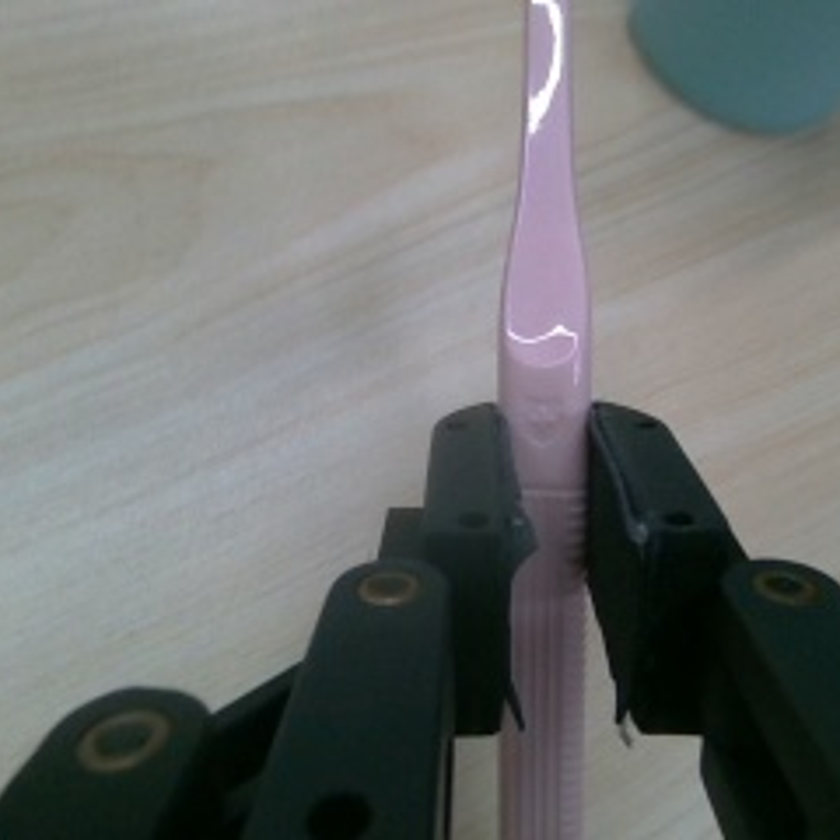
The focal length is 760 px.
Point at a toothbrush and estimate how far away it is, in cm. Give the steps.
Position in the image: (540, 260)
Opposite edges: (505, 420), (586, 420)
Apparent size = 586 - 505 = 81 px
Real size ≈ 1.0 cm
Depth = focal length × real size / apparent size = 760 × 1.0 / 81 = 9.4 cm
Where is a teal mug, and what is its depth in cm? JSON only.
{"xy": [782, 54], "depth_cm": 17.7}
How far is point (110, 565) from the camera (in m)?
0.14
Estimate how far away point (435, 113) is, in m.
0.18
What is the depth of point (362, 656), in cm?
6.1
